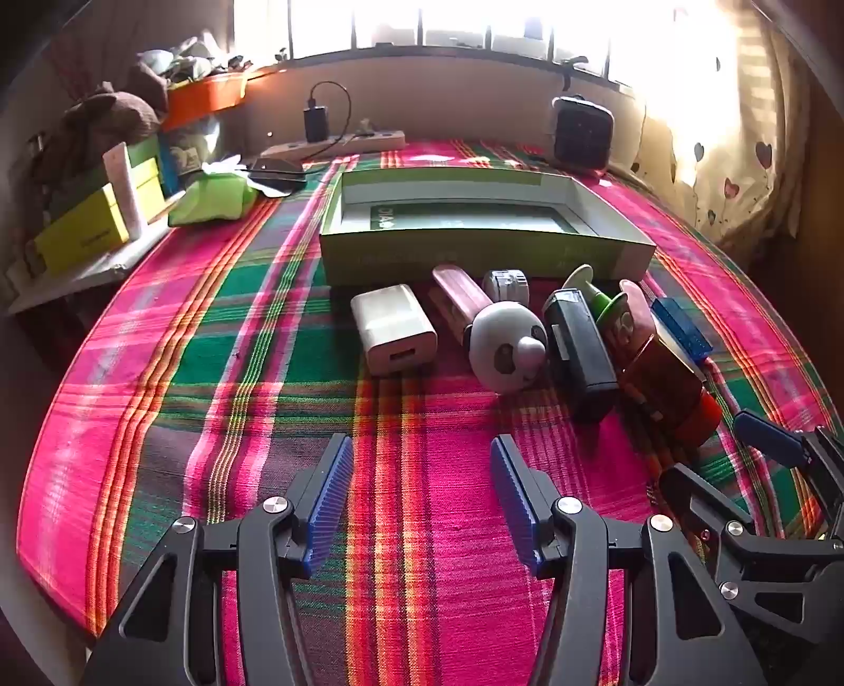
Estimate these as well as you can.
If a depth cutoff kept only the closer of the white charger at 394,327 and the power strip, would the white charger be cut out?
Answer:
no
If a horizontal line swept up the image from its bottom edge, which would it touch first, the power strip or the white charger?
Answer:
the white charger
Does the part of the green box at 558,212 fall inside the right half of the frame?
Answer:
yes
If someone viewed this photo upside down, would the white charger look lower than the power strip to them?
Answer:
no
